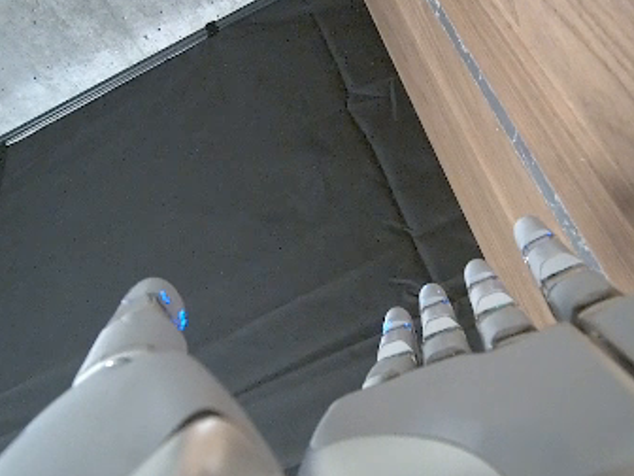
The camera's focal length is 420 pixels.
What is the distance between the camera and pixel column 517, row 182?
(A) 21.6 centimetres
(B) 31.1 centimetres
(B)
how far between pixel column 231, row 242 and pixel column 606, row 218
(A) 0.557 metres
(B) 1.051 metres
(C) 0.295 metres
(A)
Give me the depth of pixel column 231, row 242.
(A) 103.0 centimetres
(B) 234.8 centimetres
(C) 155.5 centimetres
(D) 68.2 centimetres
(D)
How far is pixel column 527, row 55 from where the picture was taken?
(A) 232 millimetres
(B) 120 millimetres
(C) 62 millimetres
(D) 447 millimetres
(A)
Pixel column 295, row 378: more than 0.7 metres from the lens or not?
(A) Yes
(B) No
(B)
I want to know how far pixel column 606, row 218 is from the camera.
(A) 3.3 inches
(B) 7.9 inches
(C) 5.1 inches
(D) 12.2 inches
(B)
